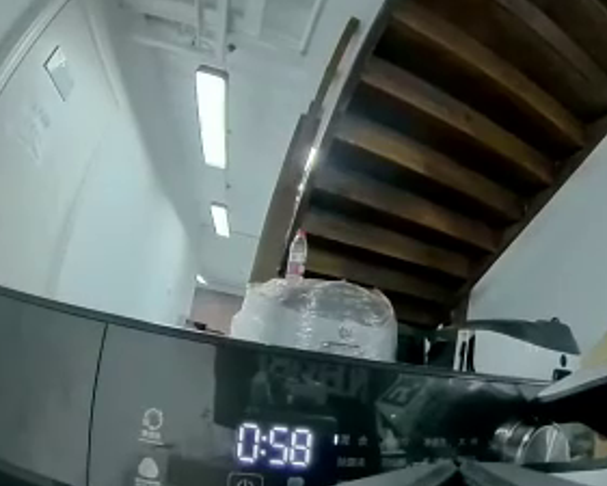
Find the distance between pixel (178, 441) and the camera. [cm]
15.9 centimetres.
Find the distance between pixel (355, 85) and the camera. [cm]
134.3 centimetres.
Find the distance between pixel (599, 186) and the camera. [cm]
122.6 centimetres.
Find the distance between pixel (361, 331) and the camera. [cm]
104.6 centimetres.
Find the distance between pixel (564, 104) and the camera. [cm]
126.5 centimetres.
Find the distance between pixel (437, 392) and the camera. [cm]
17.4 centimetres.
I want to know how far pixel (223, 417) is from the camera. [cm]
16.4 centimetres.
